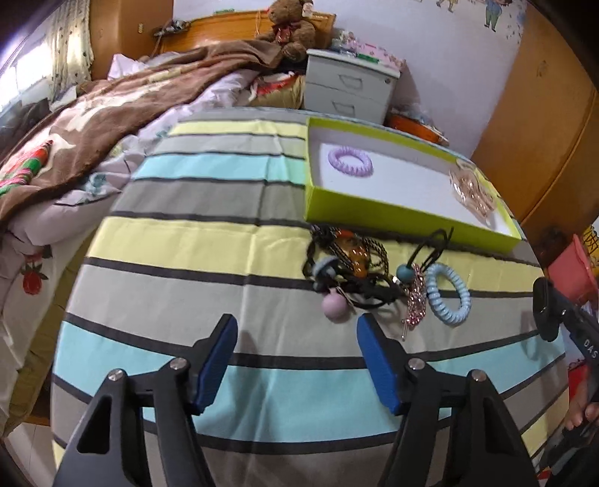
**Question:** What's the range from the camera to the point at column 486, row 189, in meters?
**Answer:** 0.225 m

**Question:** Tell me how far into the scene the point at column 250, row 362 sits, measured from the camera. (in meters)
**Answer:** 0.119 m

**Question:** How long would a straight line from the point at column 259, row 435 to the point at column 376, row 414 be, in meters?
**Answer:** 0.068 m

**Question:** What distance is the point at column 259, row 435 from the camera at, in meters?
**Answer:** 0.096 m

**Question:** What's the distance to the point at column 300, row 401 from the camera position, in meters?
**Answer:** 0.110 m

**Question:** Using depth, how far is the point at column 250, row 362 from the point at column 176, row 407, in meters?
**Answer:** 0.069 m

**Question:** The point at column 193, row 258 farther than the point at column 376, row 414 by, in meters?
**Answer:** 0.044 m

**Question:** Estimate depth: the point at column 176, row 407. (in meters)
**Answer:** 0.053 m

